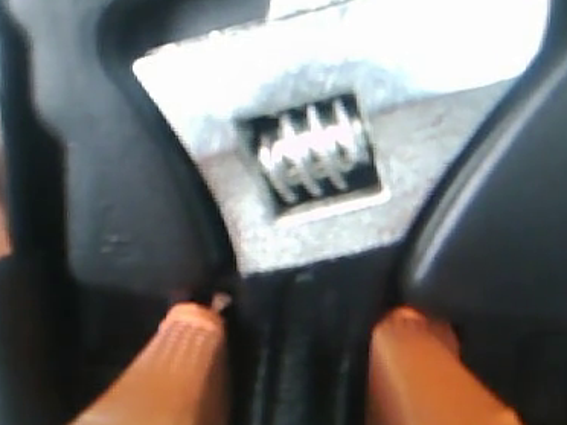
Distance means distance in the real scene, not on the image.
Pixel column 131, row 46 and pixel column 279, row 415 sit about 5.6 cm from each other.
The distance from the camera to the adjustable wrench near column 334, row 101 comes out to 9.3 cm.
From pixel column 191, row 297 to the adjustable wrench near column 334, row 101 it is 3.5 cm.
